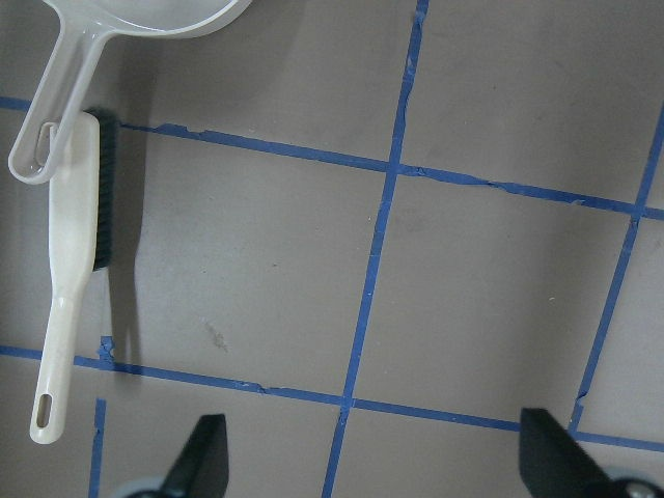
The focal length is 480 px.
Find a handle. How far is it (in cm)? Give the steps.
Location: (35, 156)
Edge pixels: (27, 183), (87, 24)
Span in pixels = √((87 − 27)² + (183 − 24)²) = 170 px
Physical span ≈ 12.8 cm
Depth = focal length × physical span ÷ span in pixels = 480 × 12.8 ÷ 170 = 36.1 cm
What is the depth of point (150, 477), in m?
0.509
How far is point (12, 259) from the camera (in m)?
0.460
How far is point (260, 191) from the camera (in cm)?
44.7
